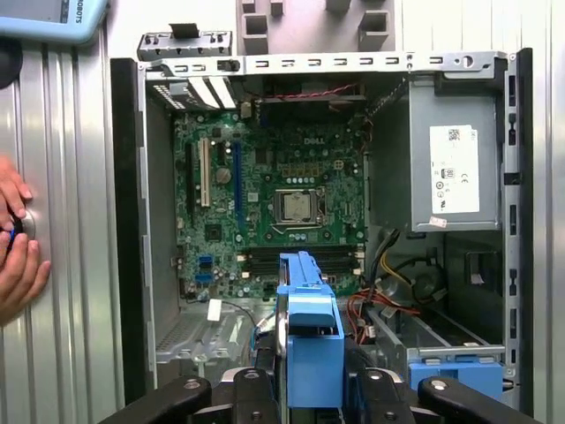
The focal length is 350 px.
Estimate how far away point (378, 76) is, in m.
0.31
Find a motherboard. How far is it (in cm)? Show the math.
Location: (263, 192)
Edge pixels: (176, 206), (364, 206)
Size in pixels = 364 - 176 = 188 px
Real size ≈ 24.3 cm
Depth = focal length · real size / size in pixels = 350 · 24.3 / 188 = 45.2 cm
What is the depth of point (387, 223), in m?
0.38
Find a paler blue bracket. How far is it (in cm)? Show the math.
Location: (314, 337)
Edge pixels: (288, 332), (341, 327)
Size in pixels = √((341 - 288)² + (332 - 327)²) = 53 px
Real size ≈ 2.0 cm
Depth = focal length · real size / size in pixels = 350 · 2.0 / 53 = 13.2 cm
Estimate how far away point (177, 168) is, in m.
0.45
